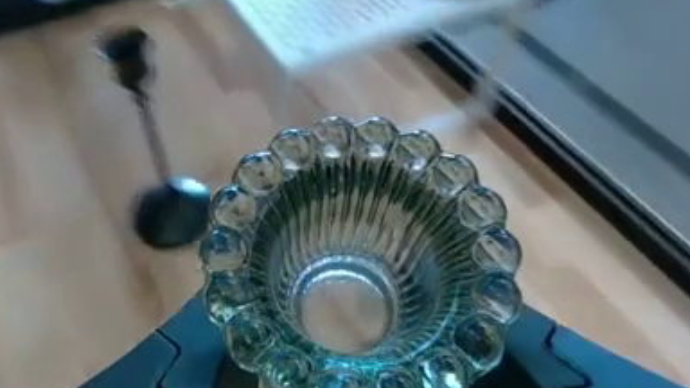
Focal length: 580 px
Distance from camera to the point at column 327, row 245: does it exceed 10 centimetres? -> no
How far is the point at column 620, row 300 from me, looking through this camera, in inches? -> The depth is 17.4 inches.
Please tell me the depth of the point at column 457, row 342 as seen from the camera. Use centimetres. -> Maybe 6.9 centimetres.
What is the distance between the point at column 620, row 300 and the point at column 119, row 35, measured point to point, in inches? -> They're about 15.3 inches apart.
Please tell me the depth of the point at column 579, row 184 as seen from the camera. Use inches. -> That's 19.8 inches.
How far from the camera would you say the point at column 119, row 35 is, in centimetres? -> Roughly 33.5 centimetres from the viewpoint.
